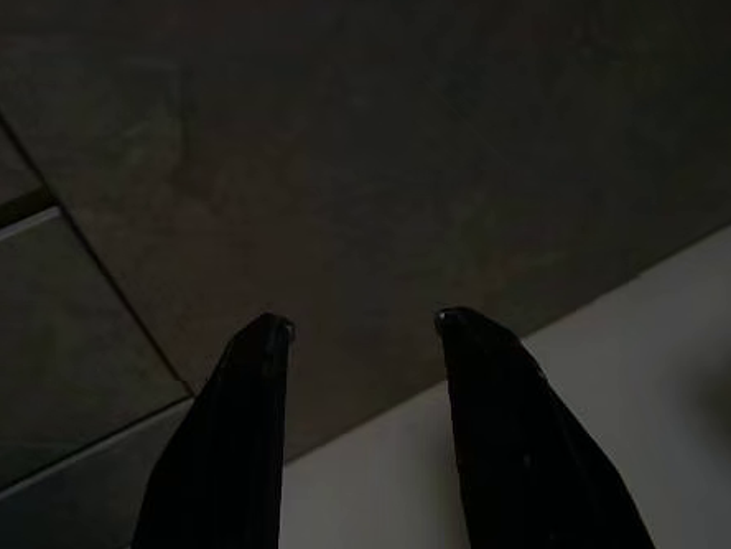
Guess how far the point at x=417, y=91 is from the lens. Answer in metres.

0.395

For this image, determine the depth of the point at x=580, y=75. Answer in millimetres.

468

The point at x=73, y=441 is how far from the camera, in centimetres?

50.1

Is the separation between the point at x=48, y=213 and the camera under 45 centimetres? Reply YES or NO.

YES

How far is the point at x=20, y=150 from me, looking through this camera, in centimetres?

28.7

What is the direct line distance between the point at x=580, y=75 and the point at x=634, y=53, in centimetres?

4.8

